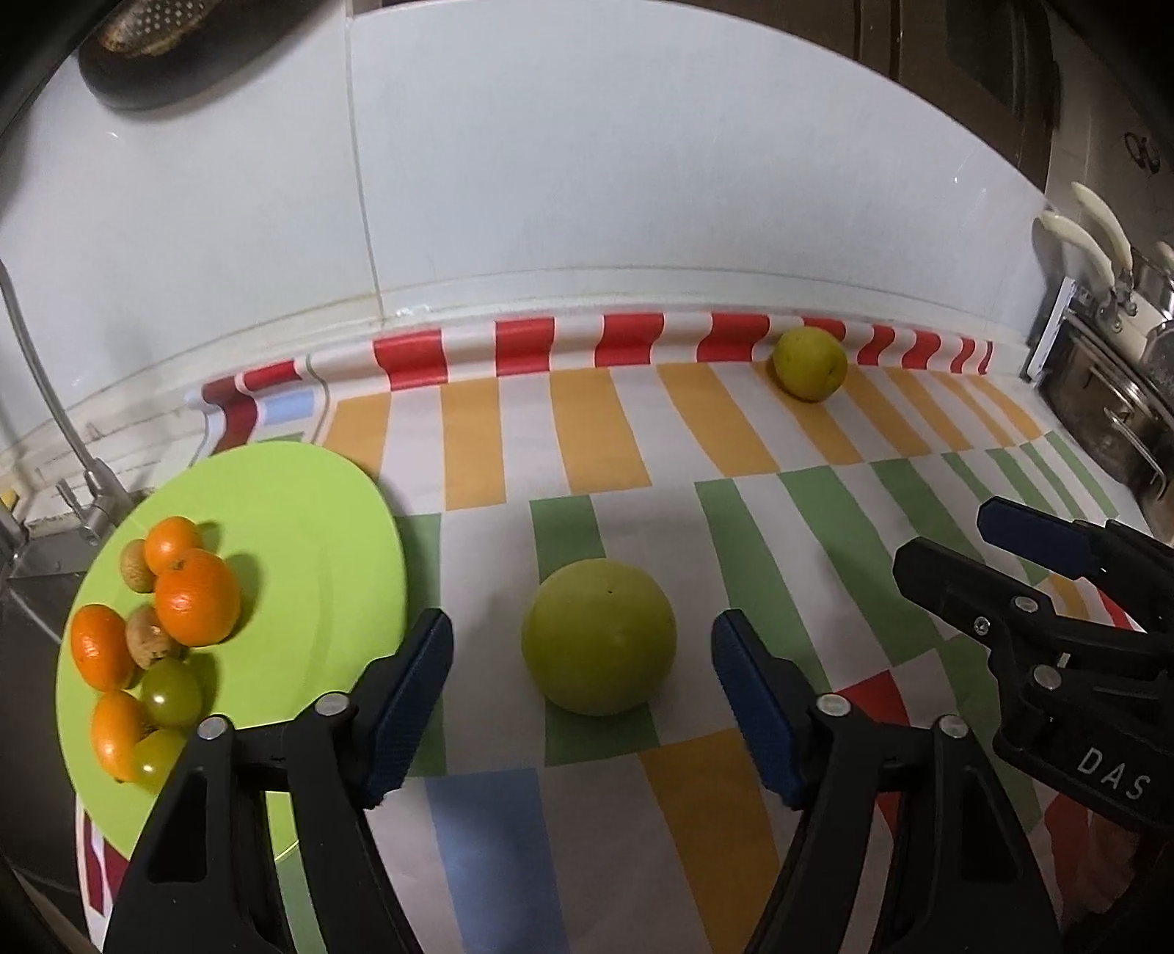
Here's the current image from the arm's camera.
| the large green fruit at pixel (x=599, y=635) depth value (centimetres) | 11.7 |
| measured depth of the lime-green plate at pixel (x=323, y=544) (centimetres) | 16.9 |
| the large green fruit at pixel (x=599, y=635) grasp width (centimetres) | 4.5 |
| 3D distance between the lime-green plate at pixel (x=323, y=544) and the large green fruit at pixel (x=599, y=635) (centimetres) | 12.6 |
